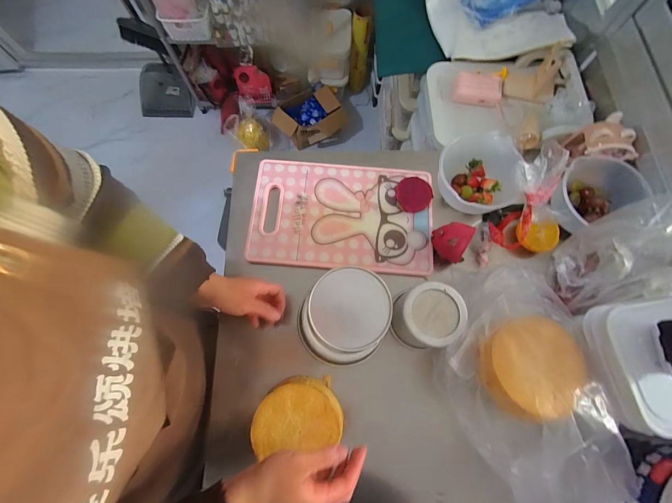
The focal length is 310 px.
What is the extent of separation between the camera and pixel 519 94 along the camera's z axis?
71.4 cm

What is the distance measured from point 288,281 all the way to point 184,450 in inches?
15.43

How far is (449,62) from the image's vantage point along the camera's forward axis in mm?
737

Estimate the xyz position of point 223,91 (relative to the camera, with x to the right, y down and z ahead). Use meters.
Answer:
(-0.517, -0.736, 1.404)

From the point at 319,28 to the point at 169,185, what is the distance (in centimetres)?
102.5

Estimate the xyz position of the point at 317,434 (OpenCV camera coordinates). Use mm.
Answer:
(-27, 273, 455)

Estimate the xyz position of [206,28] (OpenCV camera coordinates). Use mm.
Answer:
(-490, -845, 1156)

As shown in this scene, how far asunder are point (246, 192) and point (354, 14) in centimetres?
110.2

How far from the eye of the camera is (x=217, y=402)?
0.55 metres

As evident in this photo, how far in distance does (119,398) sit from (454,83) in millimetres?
810

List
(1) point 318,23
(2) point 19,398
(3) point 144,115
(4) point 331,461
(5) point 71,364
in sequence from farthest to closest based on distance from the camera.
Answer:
(3) point 144,115, (1) point 318,23, (4) point 331,461, (5) point 71,364, (2) point 19,398

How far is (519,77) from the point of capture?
0.72 meters

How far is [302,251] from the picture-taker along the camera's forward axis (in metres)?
0.59

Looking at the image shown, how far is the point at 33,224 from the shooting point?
231mm

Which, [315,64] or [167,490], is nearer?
[167,490]

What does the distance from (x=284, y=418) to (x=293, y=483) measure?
135 mm

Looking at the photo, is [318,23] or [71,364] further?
[318,23]

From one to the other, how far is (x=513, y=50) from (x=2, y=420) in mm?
1003

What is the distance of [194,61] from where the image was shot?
1.28 m

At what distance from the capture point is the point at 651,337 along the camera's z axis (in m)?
0.42

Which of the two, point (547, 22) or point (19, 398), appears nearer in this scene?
point (19, 398)

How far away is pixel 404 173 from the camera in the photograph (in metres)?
0.63

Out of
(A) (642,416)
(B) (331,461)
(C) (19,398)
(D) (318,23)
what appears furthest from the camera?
(D) (318,23)
